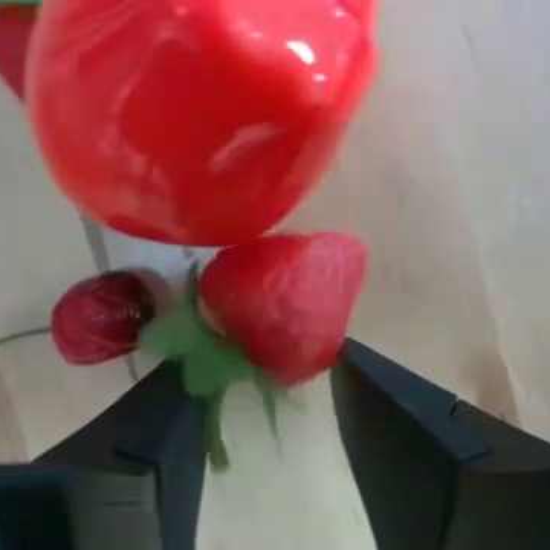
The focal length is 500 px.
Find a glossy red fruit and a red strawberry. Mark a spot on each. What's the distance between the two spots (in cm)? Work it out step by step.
Glossy red fruit: pixel (280, 283), depth ≈ 9.2 cm
Red strawberry: pixel (9, 25), depth ≈ 9.8 cm
Gap across the image ≈ 7.4 cm
Depth gap = 9.8 − 9.2 = 0.6 cm
Distance = √(gap across the image² + depth gap²) = √(7.4² + 0.6²) = 7.4 cm
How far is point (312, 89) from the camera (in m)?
0.07
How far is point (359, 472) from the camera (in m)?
0.09
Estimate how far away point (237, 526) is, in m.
0.12
